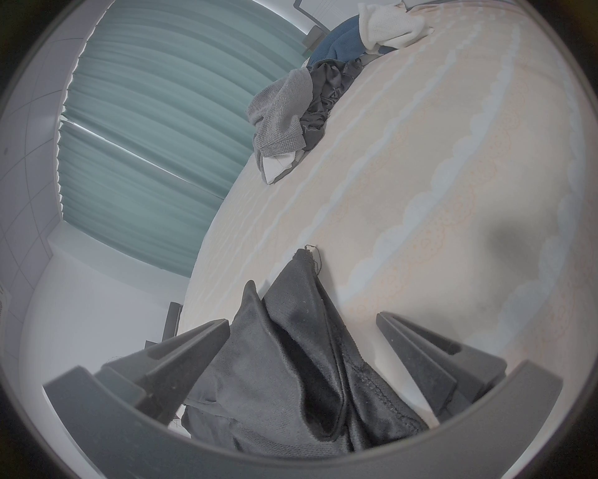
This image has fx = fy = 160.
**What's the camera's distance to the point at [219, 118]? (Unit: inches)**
44.1 in from the camera.

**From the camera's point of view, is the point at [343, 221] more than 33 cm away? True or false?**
false

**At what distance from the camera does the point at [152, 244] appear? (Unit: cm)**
That's 174.1 cm.

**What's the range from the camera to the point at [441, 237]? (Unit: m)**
It's about 0.071 m away.

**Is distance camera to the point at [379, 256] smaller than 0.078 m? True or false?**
false

